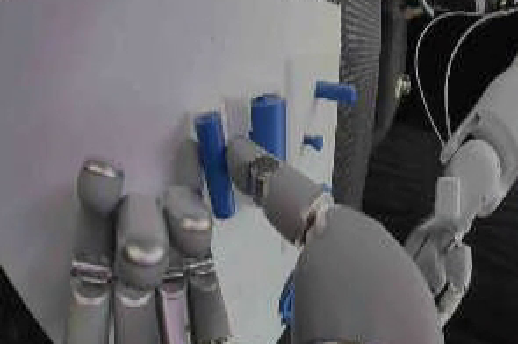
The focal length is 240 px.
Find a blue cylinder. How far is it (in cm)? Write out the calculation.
Location: (269, 127)
Edge pixels: (251, 127), (285, 127)
Size in pixels = 285 − 251 = 34 px
Real size ≈ 2.3 cm
Depth = focal length × real size ÷ size in pixels = 240 × 2.3 ÷ 34 = 16.2 cm
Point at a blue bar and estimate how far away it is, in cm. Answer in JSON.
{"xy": [218, 164], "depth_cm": 13.9}
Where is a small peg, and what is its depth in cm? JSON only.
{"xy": [330, 90], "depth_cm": 22.6}
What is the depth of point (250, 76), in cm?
16.7
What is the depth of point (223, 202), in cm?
15.1
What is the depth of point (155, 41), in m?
0.108
